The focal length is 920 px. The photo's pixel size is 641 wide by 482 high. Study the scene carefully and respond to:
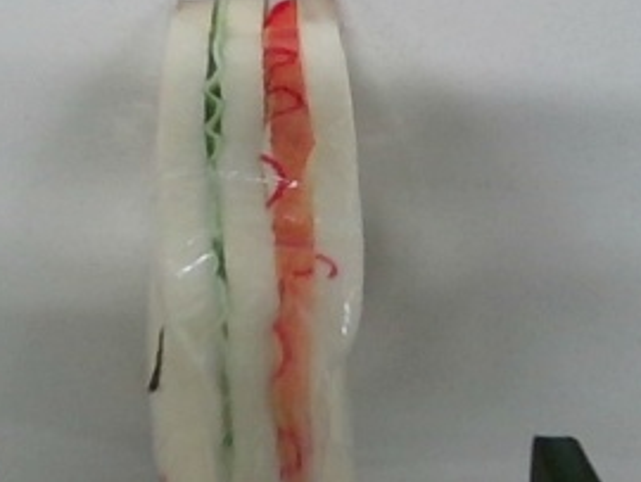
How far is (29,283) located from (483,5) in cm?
16.2

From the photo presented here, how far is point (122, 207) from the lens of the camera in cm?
28.2

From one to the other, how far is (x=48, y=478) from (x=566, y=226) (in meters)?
0.19

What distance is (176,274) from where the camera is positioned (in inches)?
9.02

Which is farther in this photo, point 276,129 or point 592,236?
point 592,236

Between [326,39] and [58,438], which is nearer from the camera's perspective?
[326,39]

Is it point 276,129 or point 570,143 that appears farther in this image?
point 570,143

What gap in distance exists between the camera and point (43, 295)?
0.29 metres

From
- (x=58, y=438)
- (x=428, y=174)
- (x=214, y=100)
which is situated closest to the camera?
(x=214, y=100)

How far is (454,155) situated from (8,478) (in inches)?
7.05

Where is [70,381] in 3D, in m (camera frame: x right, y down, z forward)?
(-0.080, 0.044, 0.300)

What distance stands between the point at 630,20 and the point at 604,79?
0.064 ft

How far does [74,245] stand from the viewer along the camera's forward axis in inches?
11.22

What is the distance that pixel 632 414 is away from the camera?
324mm

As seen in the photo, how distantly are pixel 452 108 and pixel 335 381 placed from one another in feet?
0.31

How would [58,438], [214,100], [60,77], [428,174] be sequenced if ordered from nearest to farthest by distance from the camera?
[214,100] → [60,77] → [428,174] → [58,438]

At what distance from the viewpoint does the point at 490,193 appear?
0.29m

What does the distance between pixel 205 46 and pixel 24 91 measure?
5.9 centimetres

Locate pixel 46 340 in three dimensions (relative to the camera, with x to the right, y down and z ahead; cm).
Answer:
(-8.6, 3.1, 29.5)

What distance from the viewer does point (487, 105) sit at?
0.922 feet

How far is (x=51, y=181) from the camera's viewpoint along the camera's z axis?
10.92 inches

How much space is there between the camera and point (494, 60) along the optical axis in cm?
27.6

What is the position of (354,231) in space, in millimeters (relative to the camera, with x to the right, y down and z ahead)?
(9, -3, 235)
